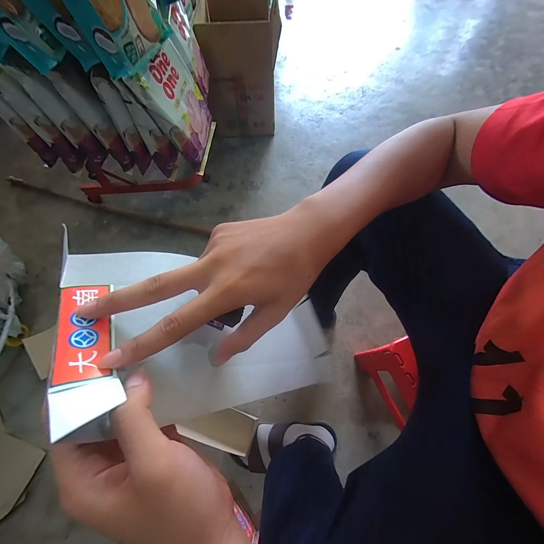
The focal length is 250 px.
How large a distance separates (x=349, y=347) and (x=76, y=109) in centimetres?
90.9

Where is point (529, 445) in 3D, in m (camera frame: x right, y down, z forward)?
(0.222, 0.150, 0.216)

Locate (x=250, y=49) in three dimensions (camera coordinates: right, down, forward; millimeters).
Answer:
(-78, -789, 885)

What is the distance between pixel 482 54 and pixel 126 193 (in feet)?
7.70

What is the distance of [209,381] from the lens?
21.2 centimetres

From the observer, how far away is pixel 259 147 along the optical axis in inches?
44.79

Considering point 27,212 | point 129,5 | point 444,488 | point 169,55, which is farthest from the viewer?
point 27,212

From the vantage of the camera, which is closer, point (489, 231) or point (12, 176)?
point (489, 231)

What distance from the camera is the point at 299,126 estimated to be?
3.964 feet

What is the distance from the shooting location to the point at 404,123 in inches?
47.15

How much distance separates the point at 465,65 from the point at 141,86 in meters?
2.02

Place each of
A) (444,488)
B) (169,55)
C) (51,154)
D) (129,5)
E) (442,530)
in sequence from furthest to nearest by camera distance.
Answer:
(51,154)
(169,55)
(129,5)
(444,488)
(442,530)

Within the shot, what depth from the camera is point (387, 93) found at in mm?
1351

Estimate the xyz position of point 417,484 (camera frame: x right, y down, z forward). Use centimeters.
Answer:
(18.8, 27.6, 32.4)

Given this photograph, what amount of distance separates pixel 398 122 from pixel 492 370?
1.31 metres

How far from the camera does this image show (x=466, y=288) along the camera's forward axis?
388 mm

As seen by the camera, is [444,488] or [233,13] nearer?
[444,488]

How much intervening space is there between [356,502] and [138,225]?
1.01m

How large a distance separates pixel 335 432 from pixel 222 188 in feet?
3.08

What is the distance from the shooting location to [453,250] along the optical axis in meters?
0.39

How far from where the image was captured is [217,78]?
0.95 meters

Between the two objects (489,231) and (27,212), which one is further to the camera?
(27,212)

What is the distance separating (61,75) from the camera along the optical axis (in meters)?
0.49
